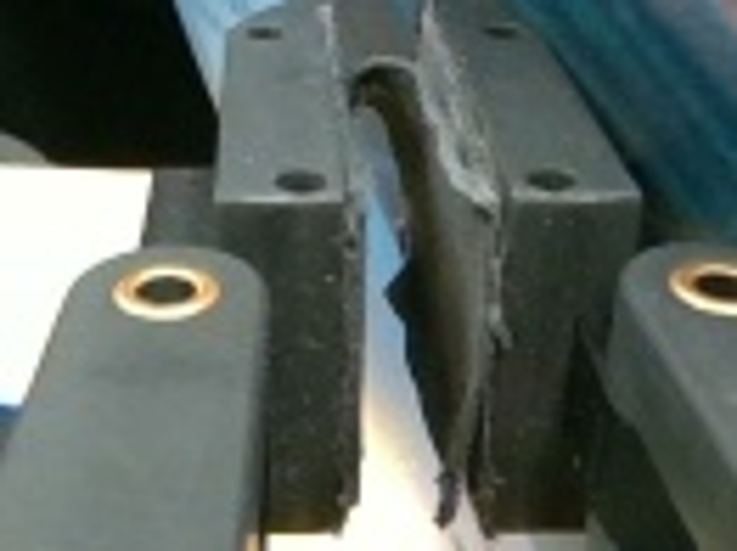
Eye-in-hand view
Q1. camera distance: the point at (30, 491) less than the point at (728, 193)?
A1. Yes.

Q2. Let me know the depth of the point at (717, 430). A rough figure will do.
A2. Roughly 7 cm.

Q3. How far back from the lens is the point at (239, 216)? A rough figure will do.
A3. Roughly 8 cm.

